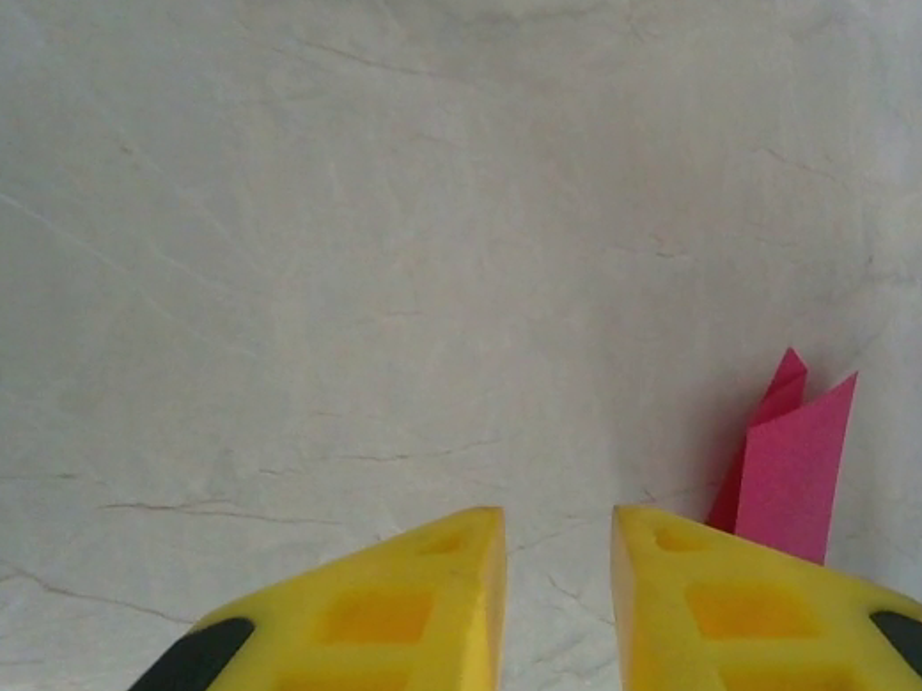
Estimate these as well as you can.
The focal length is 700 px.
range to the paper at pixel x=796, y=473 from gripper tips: 19.5 cm
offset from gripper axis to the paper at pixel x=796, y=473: right by 9.2 cm, then down by 10.8 cm
